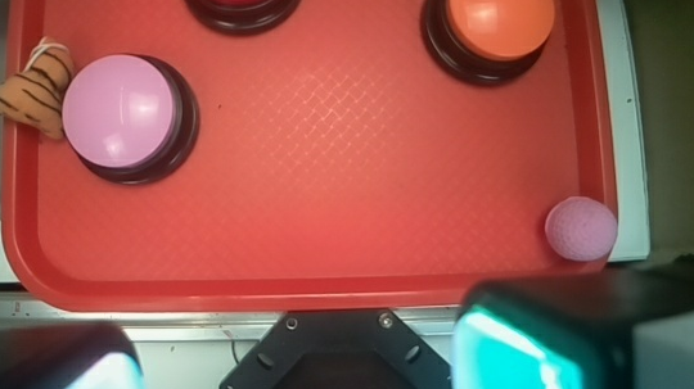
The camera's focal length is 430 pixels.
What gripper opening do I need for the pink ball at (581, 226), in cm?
4.5 centimetres.
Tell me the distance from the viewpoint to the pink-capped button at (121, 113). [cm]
25.1 centimetres.
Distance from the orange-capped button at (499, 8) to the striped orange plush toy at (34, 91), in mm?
291 millimetres.
